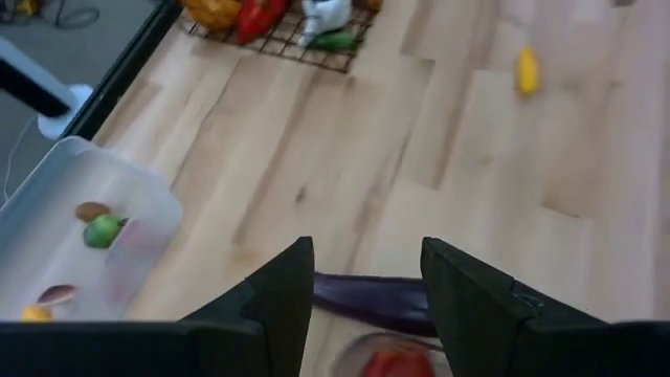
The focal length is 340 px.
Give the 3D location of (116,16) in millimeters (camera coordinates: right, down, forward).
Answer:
(-1231, -975, 1864)

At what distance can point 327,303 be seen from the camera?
0.271 m

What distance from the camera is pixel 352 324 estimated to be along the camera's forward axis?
0.286 m

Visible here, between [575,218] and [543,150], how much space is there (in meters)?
0.070

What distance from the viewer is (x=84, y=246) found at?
0.348 m

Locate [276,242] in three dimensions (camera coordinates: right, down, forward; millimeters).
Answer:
(-58, 49, 325)

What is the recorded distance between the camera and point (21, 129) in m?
1.575

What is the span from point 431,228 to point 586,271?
0.129m

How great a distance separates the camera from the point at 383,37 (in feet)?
1.332

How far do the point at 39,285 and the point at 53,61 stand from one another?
205.6 centimetres

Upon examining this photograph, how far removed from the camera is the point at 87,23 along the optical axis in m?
1.877

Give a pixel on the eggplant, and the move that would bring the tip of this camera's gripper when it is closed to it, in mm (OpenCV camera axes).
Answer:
(378, 298), offset (21, 63, 151)

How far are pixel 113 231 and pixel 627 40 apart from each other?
0.567 meters

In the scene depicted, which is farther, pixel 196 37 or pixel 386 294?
pixel 196 37

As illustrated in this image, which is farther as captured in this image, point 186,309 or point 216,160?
point 216,160

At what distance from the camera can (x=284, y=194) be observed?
343mm

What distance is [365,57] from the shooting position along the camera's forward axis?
0.397 m

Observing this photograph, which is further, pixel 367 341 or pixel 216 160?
pixel 216 160
